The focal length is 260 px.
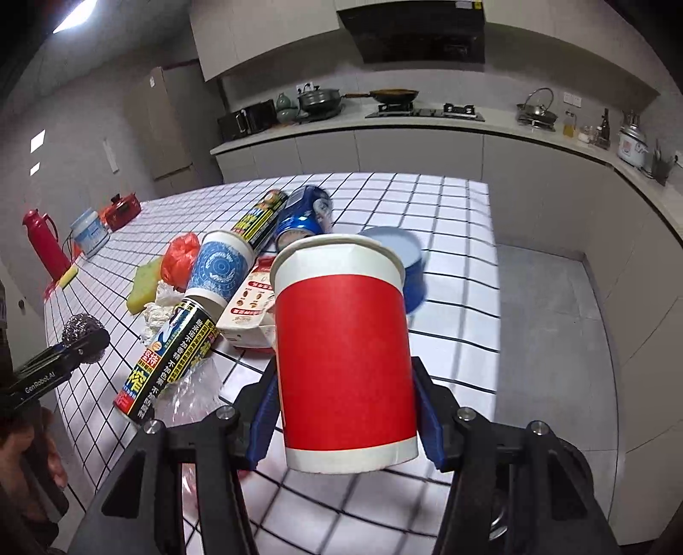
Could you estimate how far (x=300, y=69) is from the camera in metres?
1.529

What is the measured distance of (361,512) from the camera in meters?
0.124

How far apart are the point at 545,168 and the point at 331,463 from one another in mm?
1664

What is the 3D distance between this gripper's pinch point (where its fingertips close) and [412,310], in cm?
12.2

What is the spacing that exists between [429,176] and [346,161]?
4.216ft

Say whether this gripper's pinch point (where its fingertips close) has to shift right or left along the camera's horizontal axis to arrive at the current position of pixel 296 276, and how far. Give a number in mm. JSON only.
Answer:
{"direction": "left", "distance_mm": 18}

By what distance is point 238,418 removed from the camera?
73 millimetres

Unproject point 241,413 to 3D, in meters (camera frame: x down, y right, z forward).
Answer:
(0.039, -0.033, 0.076)

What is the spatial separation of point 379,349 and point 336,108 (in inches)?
79.88

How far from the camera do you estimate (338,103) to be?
1.559 metres

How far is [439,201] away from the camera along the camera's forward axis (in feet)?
1.207

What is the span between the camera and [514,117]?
3.966ft

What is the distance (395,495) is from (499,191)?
1.627 meters

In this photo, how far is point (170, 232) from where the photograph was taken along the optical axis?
0.499 m

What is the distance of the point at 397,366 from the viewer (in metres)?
0.087

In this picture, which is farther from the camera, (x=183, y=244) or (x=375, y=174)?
(x=375, y=174)

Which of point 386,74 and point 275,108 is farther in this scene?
point 275,108

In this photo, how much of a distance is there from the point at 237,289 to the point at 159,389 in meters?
0.131

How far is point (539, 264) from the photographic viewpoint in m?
1.355

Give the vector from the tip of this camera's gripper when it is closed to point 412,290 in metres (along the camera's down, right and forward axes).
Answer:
(-0.040, 0.057, 0.090)

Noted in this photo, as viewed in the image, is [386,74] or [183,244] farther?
[386,74]

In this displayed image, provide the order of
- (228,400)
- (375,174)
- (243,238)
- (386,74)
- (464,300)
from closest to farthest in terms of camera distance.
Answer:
(228,400), (464,300), (243,238), (375,174), (386,74)

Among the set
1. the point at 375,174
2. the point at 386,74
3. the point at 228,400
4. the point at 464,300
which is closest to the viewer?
the point at 228,400

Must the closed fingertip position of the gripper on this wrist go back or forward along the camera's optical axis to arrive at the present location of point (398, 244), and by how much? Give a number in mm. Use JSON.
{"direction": "forward", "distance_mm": 93}

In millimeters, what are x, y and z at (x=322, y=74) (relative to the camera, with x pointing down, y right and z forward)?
(-1723, -165, 1531)

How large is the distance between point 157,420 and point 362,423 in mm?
69

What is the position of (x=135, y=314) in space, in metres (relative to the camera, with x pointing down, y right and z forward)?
(0.031, -0.320, 0.310)
